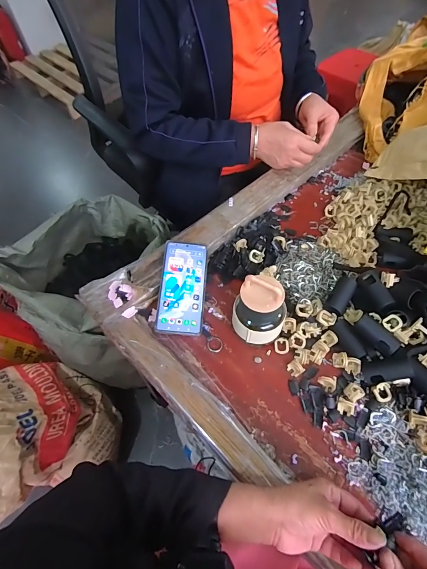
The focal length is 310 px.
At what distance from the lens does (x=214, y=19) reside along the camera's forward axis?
1.702 ft

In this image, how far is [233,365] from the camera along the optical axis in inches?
18.80

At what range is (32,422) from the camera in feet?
2.346

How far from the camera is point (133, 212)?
0.827m

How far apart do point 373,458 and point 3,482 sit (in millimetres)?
696

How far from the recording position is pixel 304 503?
0.308 m

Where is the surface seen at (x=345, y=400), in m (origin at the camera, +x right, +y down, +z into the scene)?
(0.187, 0.164, 0.437)

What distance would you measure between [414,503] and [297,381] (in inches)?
7.30

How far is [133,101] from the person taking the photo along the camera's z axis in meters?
0.581

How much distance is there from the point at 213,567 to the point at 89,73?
103.6cm

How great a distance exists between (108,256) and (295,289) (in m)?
0.641

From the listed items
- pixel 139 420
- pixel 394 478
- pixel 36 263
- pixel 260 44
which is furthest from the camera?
pixel 139 420

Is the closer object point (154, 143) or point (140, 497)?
point (140, 497)

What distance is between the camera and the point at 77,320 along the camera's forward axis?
2.267 feet

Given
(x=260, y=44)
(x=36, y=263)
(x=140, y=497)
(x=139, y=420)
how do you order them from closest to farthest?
(x=140, y=497)
(x=260, y=44)
(x=36, y=263)
(x=139, y=420)

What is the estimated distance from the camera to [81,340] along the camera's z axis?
0.735 meters

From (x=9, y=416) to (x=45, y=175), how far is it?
1.864m

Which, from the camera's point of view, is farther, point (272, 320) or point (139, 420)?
point (139, 420)

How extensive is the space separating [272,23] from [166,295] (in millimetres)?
555

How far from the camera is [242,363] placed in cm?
47.8

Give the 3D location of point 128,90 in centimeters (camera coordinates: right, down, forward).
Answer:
(-15.7, -36.1, 57.4)

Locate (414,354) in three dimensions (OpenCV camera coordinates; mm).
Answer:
(284, 99, 436)
